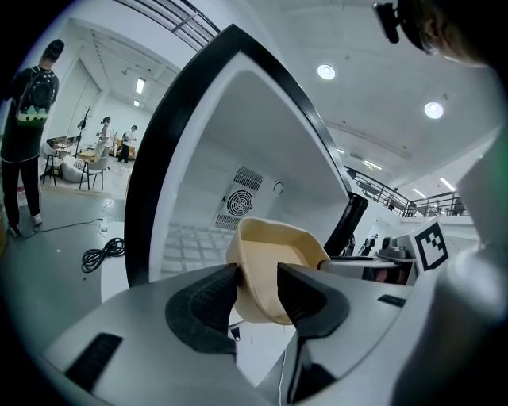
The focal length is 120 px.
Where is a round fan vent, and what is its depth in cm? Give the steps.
Pixel: (240, 201)
Edge pixels: (227, 203), (252, 203)
Size in pixels = 252 − 227 = 25 px
Real size ≈ 7.4 cm
Depth = focal length × real size ÷ size in pixels = 120 × 7.4 ÷ 25 = 35.5 cm
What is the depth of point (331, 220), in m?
0.308
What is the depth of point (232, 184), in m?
0.315
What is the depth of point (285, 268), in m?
0.088
